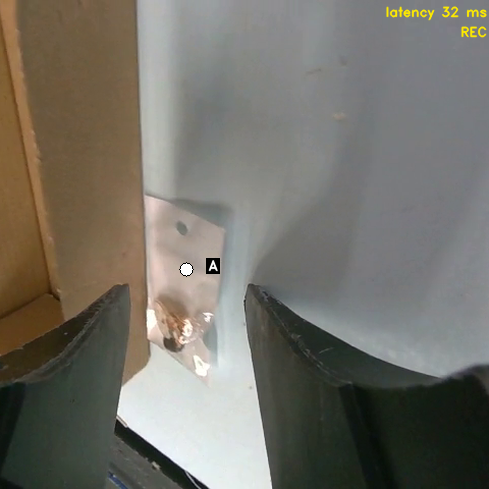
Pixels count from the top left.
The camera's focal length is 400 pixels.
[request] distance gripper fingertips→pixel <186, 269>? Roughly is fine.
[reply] 1 in
